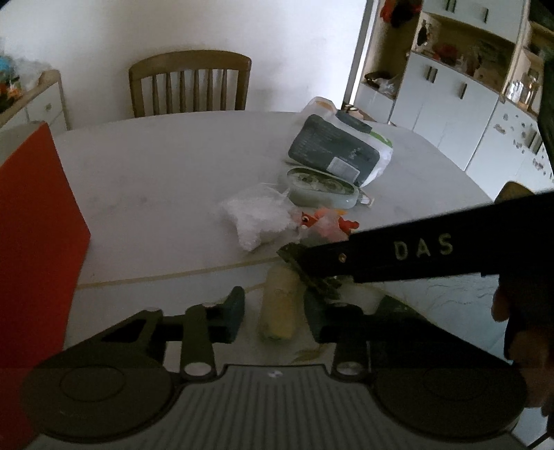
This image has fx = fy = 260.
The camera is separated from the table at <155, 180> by 24.0 cm.
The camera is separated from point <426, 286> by 19.3 cm.
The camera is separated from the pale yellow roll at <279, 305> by 14.8 cm.
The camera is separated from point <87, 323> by 13.2 cm.
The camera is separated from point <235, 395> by 5.0 cm.
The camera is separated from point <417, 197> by 28.6 cm.
